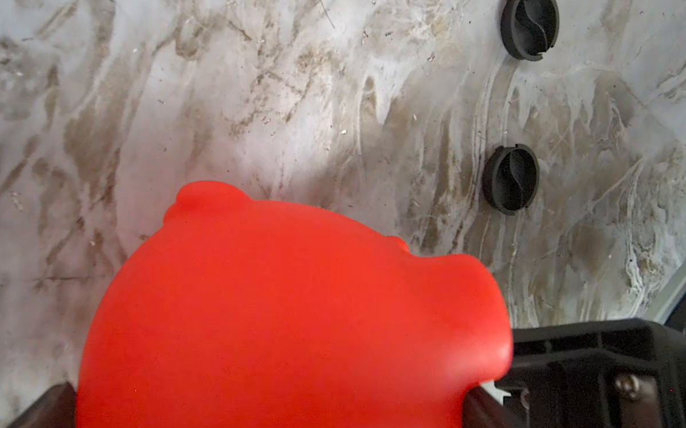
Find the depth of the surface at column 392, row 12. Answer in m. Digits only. 0.179
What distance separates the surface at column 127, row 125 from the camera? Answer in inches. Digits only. 5.0
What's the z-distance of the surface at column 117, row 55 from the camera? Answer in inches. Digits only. 4.8
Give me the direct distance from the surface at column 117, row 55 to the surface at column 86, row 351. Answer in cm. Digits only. 9.4
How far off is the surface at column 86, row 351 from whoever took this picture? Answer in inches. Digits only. 3.1
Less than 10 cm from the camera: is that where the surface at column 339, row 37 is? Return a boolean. False
